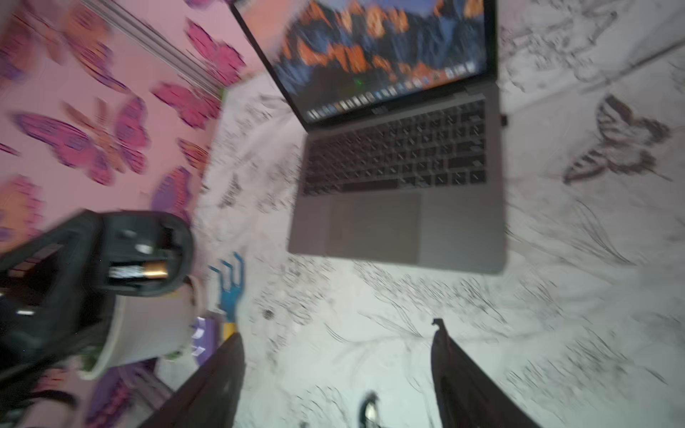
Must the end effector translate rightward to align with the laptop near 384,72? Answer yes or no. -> Yes
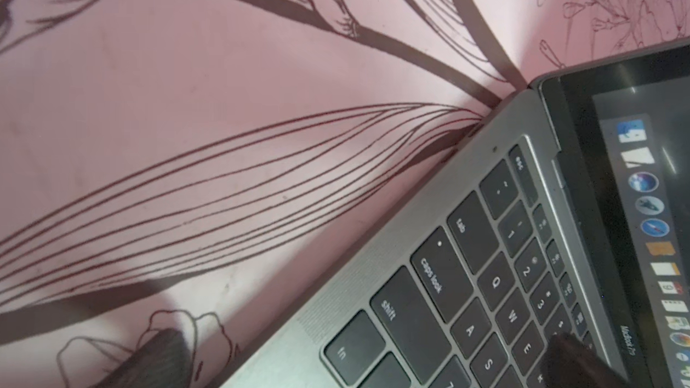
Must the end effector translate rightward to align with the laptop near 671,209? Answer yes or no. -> Yes
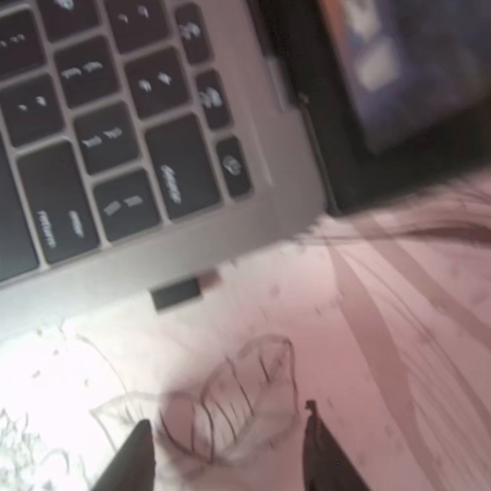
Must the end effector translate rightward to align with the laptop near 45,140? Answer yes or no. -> No
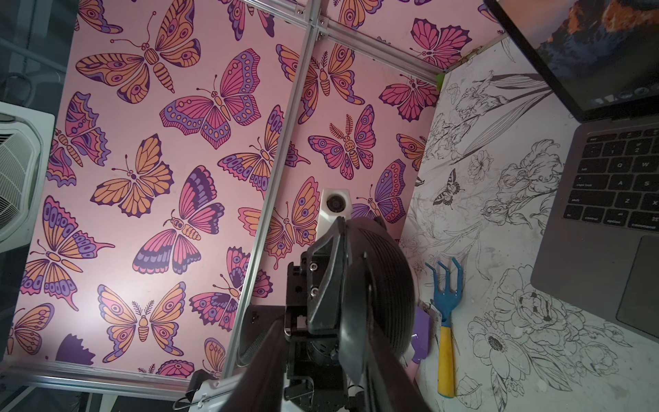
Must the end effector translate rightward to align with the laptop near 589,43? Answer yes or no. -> Yes
